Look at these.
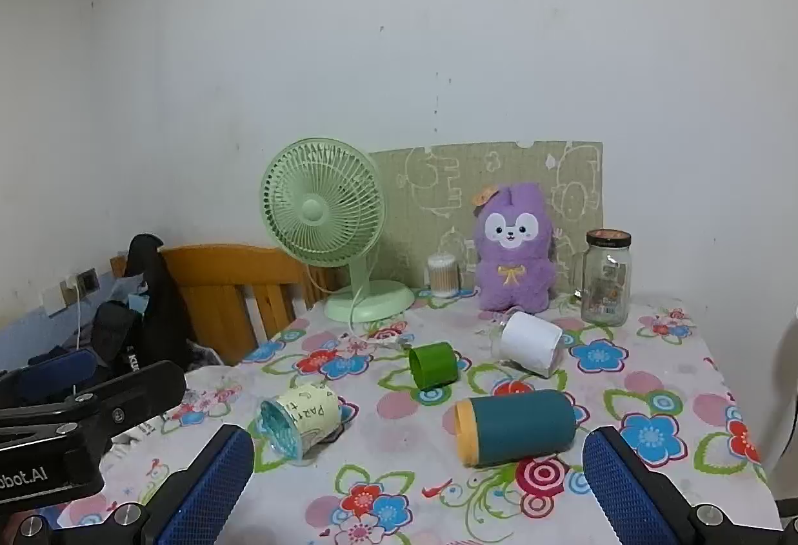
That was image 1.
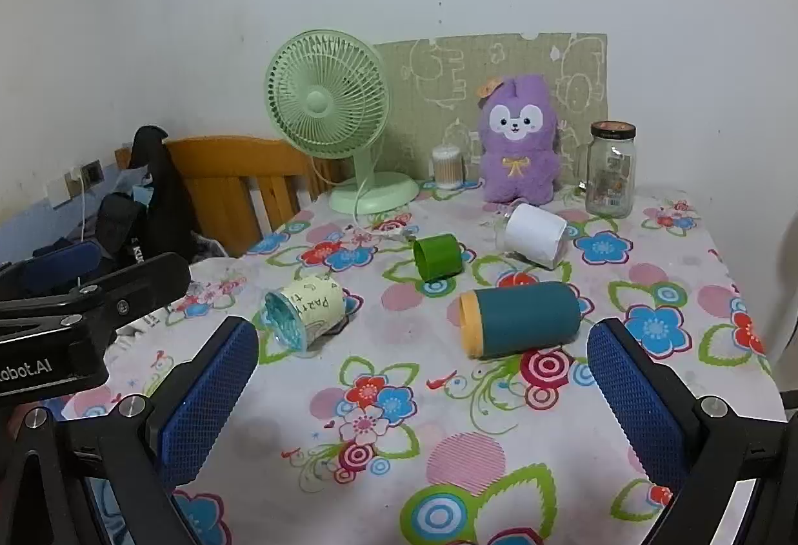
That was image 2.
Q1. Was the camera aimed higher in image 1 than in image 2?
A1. yes

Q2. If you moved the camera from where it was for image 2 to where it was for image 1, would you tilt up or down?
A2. up

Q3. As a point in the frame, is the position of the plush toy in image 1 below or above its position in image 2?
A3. below

